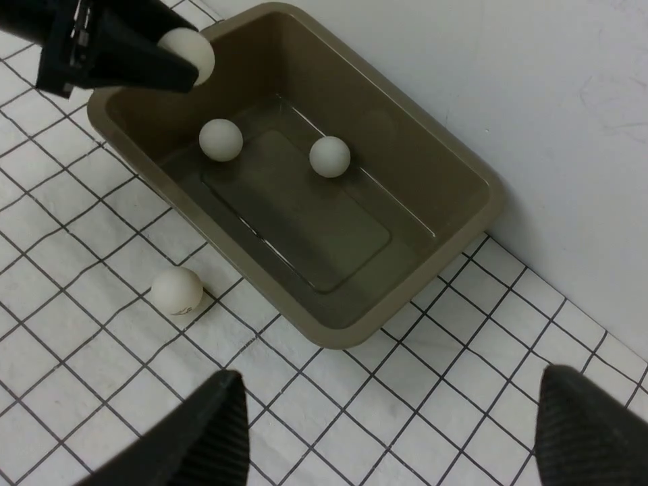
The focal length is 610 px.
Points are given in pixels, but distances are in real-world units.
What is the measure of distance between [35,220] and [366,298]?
29.4 cm

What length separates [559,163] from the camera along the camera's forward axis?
0.491m

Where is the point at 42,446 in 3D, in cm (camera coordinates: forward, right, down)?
(46.4, -20.4, 14.9)

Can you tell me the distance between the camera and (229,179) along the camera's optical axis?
59.9cm

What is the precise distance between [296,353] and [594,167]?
0.285m

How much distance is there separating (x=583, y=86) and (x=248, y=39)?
0.313 metres

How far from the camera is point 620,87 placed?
1.355ft

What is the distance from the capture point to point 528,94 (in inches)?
18.59

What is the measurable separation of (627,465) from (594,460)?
10 millimetres

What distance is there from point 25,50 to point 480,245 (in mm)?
493

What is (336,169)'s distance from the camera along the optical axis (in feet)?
1.945

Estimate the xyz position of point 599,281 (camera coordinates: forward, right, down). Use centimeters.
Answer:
(54.0, 25.0, 3.5)

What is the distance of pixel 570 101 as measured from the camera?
449mm

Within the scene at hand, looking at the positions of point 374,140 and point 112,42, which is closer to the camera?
point 112,42

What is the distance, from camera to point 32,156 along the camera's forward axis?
22.96 inches

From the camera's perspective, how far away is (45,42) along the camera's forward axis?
39.6 centimetres

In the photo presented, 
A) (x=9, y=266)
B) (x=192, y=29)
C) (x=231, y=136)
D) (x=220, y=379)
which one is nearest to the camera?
(x=220, y=379)

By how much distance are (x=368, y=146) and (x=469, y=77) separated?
5.30 inches

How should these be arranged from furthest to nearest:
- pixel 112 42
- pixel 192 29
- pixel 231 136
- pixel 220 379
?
1. pixel 231 136
2. pixel 192 29
3. pixel 112 42
4. pixel 220 379

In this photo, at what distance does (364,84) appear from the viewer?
0.566m

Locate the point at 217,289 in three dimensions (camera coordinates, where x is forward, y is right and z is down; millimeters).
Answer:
(541, -92, 40)

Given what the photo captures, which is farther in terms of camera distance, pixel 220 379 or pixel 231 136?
pixel 231 136

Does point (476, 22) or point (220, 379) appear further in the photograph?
point (476, 22)
